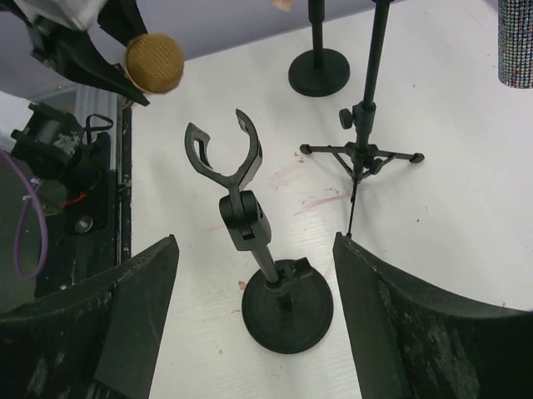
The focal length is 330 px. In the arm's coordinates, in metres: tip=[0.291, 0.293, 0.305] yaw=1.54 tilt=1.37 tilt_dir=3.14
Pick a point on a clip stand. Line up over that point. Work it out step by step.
Clip stand: pixel (284, 288)
Where the gripper would land: (295, 328)
Error right in the picture ≈ -0.003 m
Error up in the picture ≈ 0.021 m
Picture right, in the arm's axes = (cos(yaw), sin(yaw)) = (cos(1.54), sin(1.54)) = (0.031, 1.000)
Picture up, in the arm's axes = (-sin(yaw), cos(yaw)) = (-1.000, 0.031)
Move = error right · picture right + error up · picture up = -0.003 · (0.031, 1.000) + 0.021 · (-1.000, 0.031) = (-0.021, -0.002) m
Target = tip + move = (0.291, 0.293) + (-0.021, -0.002) = (0.270, 0.291) m
Length of the move = √((-0.021)² + (-0.002)²) = 0.021 m
Lined up before moving (within 0.02 m)? 0.021 ≥ 0.02, so no
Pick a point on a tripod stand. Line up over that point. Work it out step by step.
Tripod stand: pixel (365, 155)
Where the gripper would land: (295, 328)
Error right in the picture ≈ 0.100 m
Error up in the picture ≈ 0.187 m
Picture right, in the arm's axes = (cos(yaw), sin(yaw)) = (cos(1.54), sin(1.54)) = (0.031, 1.000)
Picture up, in the arm's axes = (-sin(yaw), cos(yaw)) = (-1.000, 0.031)
Move = error right · picture right + error up · picture up = 0.100 · (0.031, 1.000) + 0.187 · (-1.000, 0.031) = (-0.184, 0.106) m
Target = tip + move = (0.291, 0.293) + (-0.184, 0.106) = (0.107, 0.399) m
Length of the move = √((-0.184)² + 0.106²) = 0.212 m
Lined up before moving (within 0.02 m)? 0.212 ≥ 0.02, so no
